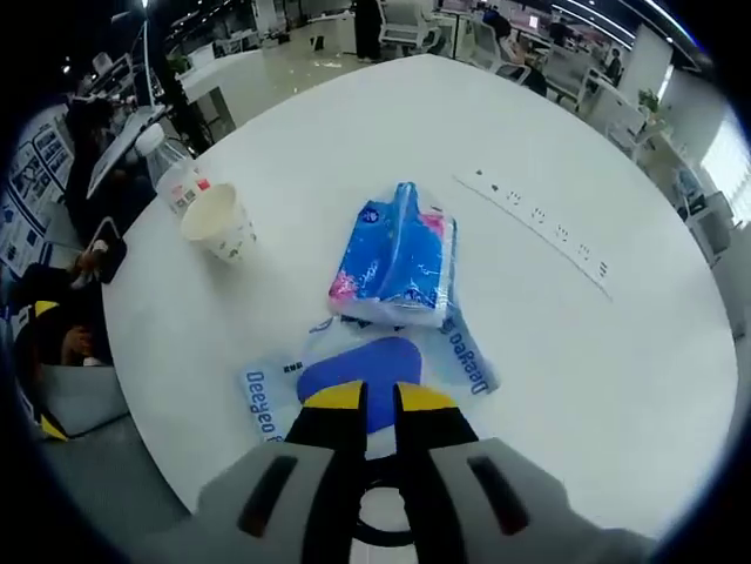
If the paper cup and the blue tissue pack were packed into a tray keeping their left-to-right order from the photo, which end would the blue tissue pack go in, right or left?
right

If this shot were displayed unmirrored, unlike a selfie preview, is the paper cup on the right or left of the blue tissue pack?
left

